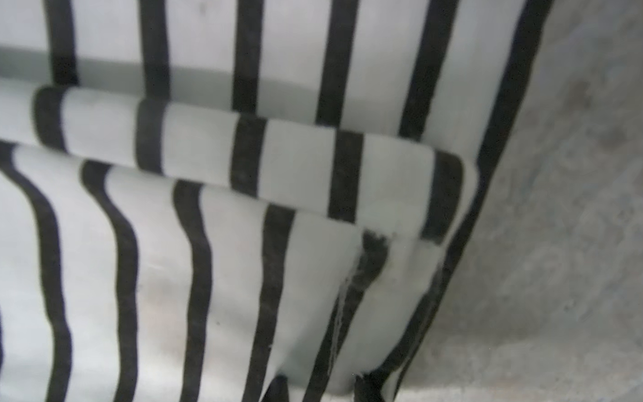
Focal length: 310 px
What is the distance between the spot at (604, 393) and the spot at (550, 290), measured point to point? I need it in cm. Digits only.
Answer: 4.9
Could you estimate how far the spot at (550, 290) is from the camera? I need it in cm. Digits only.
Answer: 8.7
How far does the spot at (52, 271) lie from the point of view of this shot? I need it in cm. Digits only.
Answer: 7.8
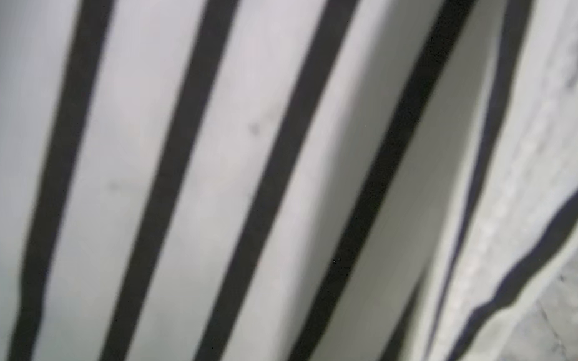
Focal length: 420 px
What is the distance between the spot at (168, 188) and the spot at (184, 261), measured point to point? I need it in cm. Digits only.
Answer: 1.5
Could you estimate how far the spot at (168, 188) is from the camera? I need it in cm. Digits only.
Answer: 7.8
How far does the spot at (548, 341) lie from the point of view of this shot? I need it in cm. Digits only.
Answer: 10.6
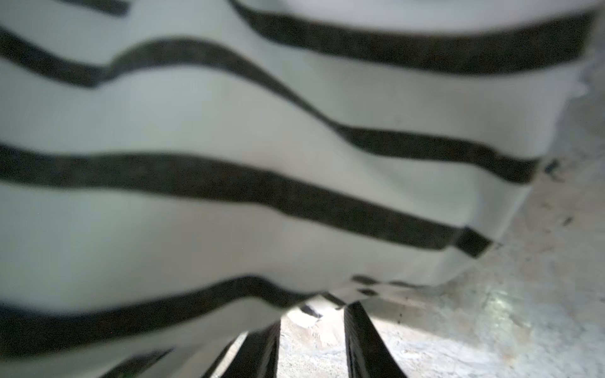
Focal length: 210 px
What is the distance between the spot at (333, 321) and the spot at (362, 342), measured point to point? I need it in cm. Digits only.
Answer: 3.9
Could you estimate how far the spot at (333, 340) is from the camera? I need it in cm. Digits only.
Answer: 10.8
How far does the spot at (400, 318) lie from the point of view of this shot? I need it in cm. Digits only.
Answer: 8.6
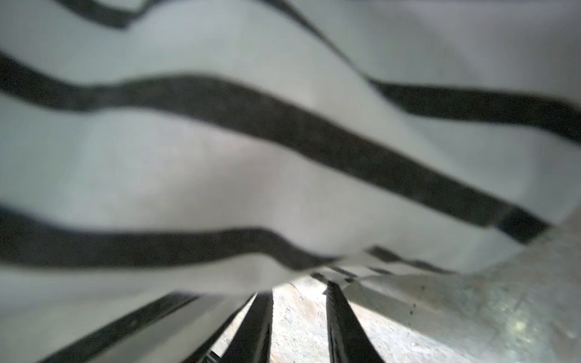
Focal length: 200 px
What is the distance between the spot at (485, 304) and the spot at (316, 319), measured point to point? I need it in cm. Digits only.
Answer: 7.4
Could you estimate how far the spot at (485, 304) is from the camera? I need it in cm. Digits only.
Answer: 6.7
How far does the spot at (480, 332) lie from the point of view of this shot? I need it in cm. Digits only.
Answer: 7.0
